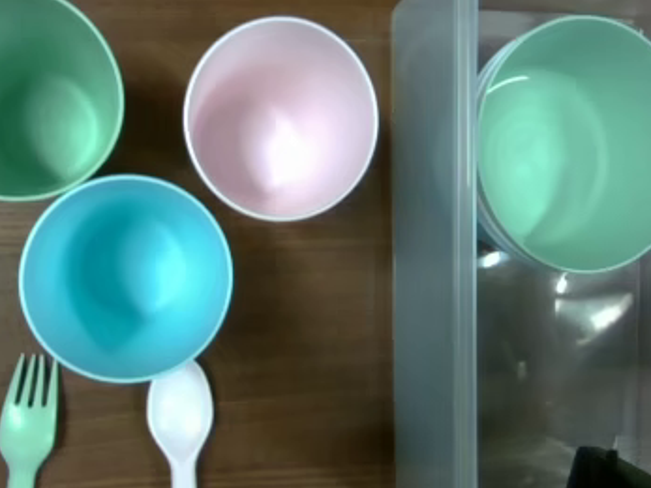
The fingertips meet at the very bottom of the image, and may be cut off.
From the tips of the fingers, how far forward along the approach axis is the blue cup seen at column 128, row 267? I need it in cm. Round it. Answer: About 20 cm.
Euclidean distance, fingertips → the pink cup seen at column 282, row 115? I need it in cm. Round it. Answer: About 24 cm.
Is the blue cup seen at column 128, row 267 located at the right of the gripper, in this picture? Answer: No.
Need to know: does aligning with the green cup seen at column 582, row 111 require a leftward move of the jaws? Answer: No.
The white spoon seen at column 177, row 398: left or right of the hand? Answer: Left.
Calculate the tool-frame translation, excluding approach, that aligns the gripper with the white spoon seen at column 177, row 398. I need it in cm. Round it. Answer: Left 5 cm, down 13 cm.
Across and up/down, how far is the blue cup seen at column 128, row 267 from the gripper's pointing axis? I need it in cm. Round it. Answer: Left 7 cm, down 6 cm.
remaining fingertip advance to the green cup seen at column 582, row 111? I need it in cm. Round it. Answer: About 26 cm.
